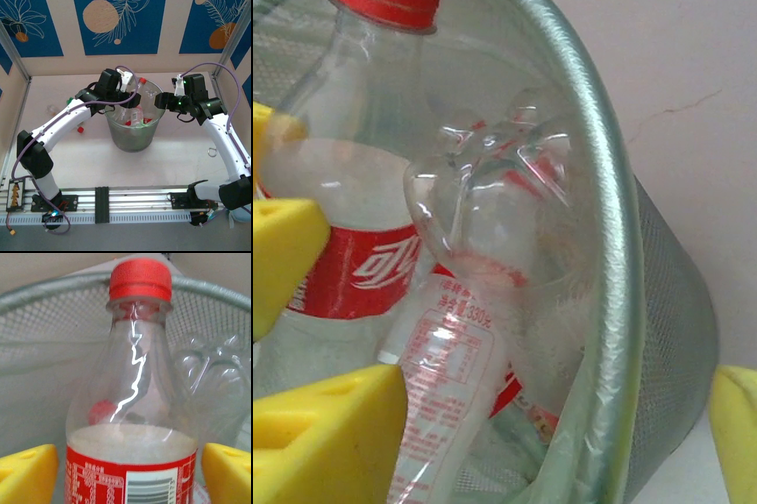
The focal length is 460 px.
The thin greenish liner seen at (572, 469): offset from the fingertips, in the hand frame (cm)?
right: 0.2, down: 0.3 and back: 1.6

